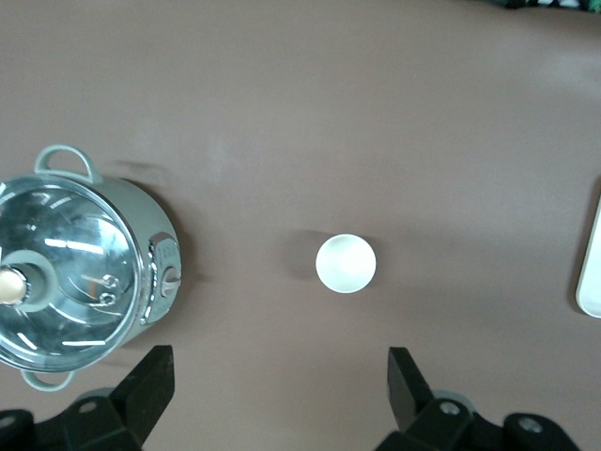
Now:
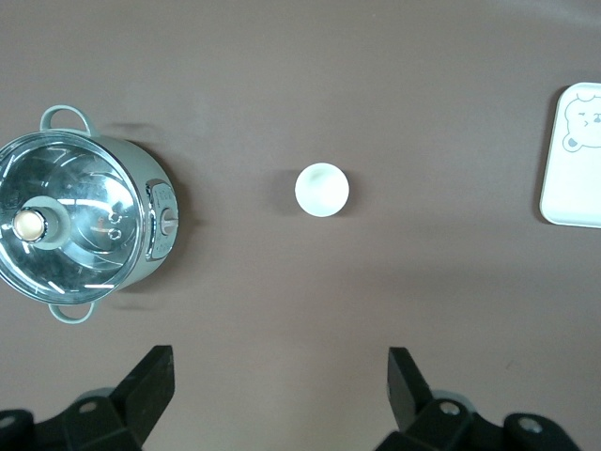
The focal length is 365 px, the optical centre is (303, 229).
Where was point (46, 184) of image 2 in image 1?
[34, 228]
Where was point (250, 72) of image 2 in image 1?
[275, 121]
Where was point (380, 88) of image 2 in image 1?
[415, 153]
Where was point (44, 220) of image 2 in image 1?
[26, 280]
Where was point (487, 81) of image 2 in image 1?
[530, 157]
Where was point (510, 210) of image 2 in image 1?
[543, 296]
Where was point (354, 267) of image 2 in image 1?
[369, 342]
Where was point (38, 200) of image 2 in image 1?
[20, 255]
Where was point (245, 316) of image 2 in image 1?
[243, 384]
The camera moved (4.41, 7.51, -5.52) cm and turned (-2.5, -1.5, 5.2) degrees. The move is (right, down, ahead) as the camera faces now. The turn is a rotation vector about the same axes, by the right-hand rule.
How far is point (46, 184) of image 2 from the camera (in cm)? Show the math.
Match in image 1: (34, 228)
Lens distortion: small
Without the rotation = (34, 228) rotated by (2.5, 1.5, -5.2) degrees = (49, 236)
Disparity in y = 236 - 184 = 52 px
Pixels from centre = 236 - 229 = 7 px
Depth = (focal length * move down - pixels from centre * move ahead) / disparity = (365 * 7.51 - 7 * (-5.52)) / 52 = (2741.15 - (-38.64)) / 52 = 2779.79 / 52 = 53.5 cm
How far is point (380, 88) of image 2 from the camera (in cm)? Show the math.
Match in image 1: (415, 153)
Lens distortion: small
Without the rotation = (415, 153) rotated by (2.5, 1.5, -5.2) degrees = (419, 125)
Disparity in x = 419 - 380 = 39 px
Pixels from centre = 419 - 303 = 116 px
Depth = (focal length * move right - pixels from centre * move ahead) / disparity = (365 * 4.41 - 116 * (-5.52)) / 39 = (1609.65 - (-640.32)) / 39 = 2249.97 / 39 = 57.7 cm
